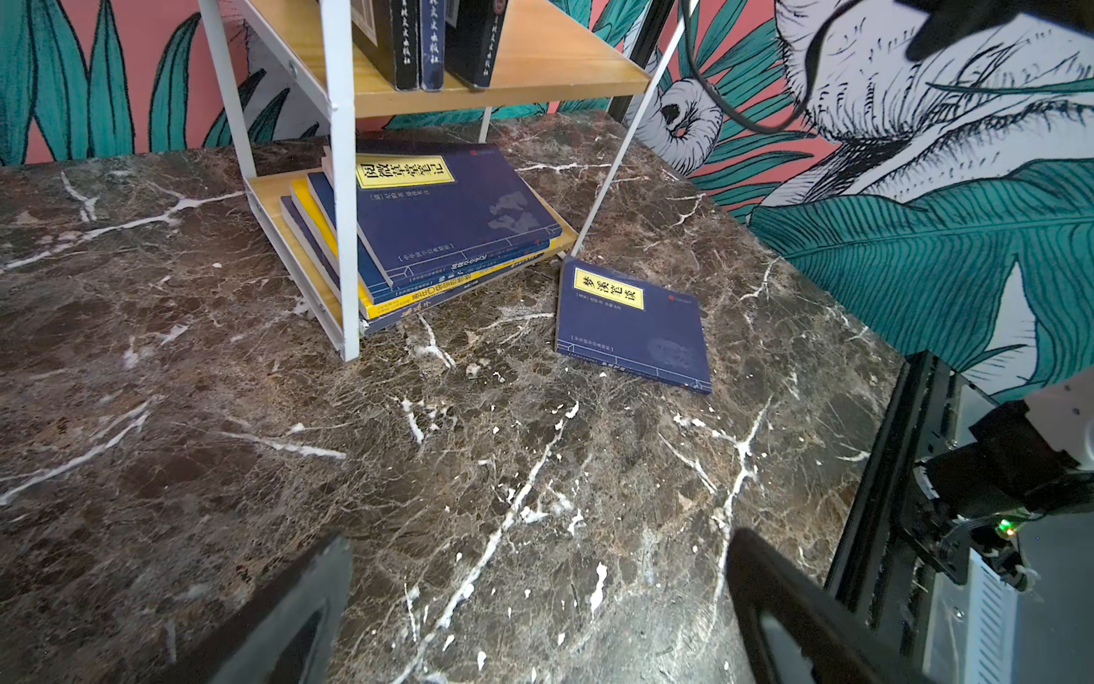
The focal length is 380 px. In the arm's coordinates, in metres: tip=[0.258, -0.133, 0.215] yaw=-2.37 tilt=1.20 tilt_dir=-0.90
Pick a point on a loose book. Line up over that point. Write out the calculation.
Loose book: pixel (633, 325)
Spot straight below the gripper: (445, 637)
Gap right in the image ≈ 0.175 m
Gap up in the image ≈ 0.275 m
Image right, in the arm's axes = (cos(yaw), sin(yaw)) = (cos(-2.37), sin(-2.37)) = (-0.717, -0.697)
Image up, in the arm's axes = (-sin(yaw), cos(yaw)) = (0.697, -0.717)
Move = gap right × image right + gap up × image up = 0.175 × (-0.717, -0.697) + 0.275 × (0.697, -0.717) = (0.066, -0.319) m
New position = tip + move = (0.258, -0.133) + (0.066, -0.319) = (0.324, -0.452) m
Length of the move = √(0.066² + (-0.319)²) = 0.326 m
Lined up already (within 0.02 m)? 0.326 ≥ 0.02, so no
